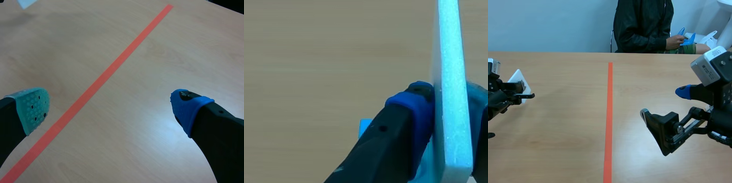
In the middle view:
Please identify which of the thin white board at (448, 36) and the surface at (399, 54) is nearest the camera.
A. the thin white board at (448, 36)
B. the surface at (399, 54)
A.
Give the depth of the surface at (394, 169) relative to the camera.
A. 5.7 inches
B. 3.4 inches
B.
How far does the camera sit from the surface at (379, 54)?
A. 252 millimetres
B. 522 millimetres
A.
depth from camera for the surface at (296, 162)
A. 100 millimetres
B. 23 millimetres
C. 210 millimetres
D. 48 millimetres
C.
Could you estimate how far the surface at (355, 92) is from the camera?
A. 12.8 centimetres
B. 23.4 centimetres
B.
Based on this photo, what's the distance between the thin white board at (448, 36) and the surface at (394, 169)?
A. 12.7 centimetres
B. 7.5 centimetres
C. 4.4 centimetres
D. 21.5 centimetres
C.
